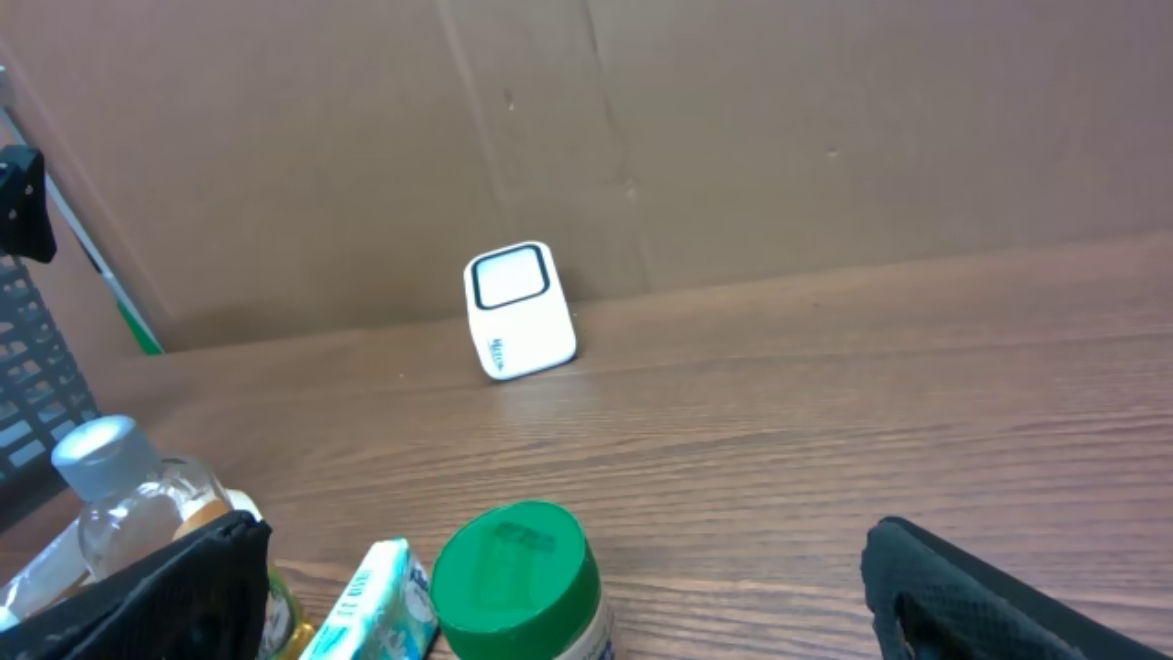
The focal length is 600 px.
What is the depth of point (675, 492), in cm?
36.8
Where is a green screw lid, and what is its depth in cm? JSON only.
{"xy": [515, 576], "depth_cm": 22.9}
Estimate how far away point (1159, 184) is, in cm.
48.8
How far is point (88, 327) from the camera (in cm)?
95.3
